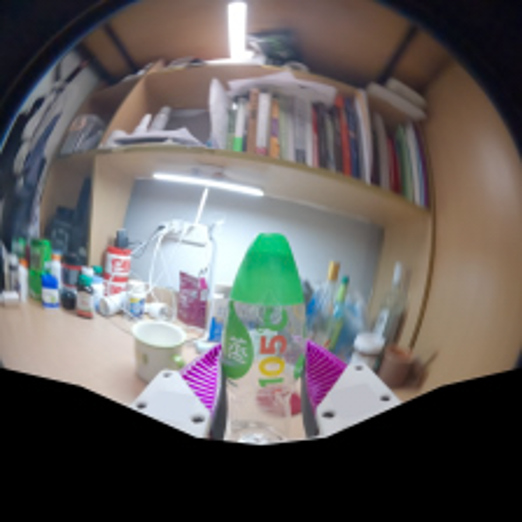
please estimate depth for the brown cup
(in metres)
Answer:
0.332
